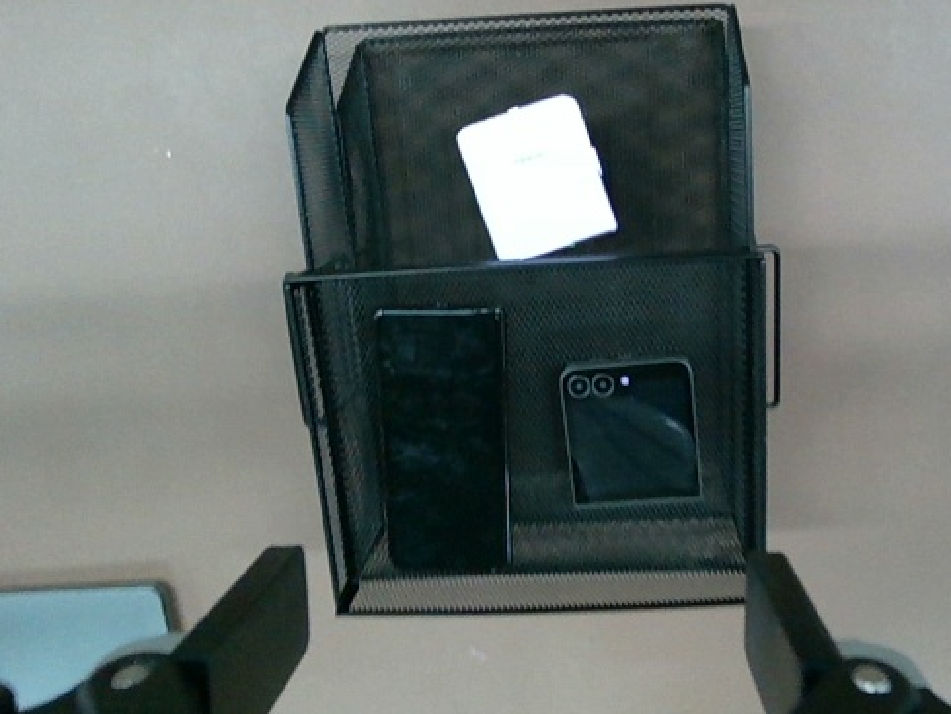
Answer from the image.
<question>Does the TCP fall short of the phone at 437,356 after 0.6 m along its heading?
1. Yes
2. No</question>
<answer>2. No</answer>
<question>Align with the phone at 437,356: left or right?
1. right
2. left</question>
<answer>2. left</answer>
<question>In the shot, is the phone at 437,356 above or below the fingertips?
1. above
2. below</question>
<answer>1. above</answer>
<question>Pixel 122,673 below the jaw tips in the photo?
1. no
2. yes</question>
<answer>2. yes</answer>
